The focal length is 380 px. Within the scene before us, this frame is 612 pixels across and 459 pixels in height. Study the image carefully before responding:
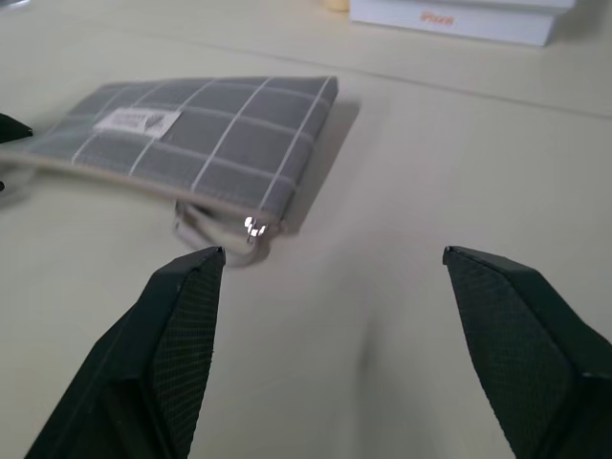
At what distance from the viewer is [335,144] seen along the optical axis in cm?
23.5

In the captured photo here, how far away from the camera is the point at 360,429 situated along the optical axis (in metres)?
0.124

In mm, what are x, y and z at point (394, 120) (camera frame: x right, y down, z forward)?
(61, -72, 248)

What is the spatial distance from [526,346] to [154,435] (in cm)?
6.5

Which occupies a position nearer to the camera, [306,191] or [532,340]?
[532,340]

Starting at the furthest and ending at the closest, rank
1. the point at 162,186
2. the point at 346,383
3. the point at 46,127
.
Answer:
the point at 46,127, the point at 162,186, the point at 346,383

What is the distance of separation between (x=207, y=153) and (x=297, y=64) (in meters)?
0.157

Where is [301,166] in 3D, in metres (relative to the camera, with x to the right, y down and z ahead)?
(0.000, -0.036, 0.217)

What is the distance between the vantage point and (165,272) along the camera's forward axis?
0.249 ft

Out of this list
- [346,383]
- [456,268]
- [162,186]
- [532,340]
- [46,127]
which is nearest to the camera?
[532,340]

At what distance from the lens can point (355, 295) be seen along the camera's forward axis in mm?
159

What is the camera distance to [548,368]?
61 mm

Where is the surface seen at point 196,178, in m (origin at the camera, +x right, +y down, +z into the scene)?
(-0.057, -0.028, 0.206)

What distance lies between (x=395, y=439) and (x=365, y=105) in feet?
0.690

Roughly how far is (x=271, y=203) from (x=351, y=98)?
122 millimetres

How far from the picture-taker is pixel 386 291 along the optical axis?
15.8 centimetres

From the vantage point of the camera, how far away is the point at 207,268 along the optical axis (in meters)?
0.086

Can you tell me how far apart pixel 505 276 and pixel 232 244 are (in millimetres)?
139

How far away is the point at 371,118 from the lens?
0.252 meters

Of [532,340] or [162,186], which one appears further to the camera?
[162,186]

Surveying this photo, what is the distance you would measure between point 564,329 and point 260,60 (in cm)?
34.2

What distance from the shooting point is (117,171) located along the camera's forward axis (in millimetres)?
215

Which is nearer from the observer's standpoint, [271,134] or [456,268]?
[456,268]
